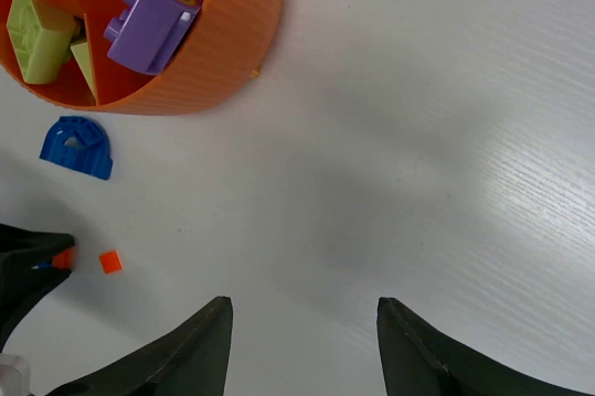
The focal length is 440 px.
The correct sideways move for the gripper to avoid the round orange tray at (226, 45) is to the right.
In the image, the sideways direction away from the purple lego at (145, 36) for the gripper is right.
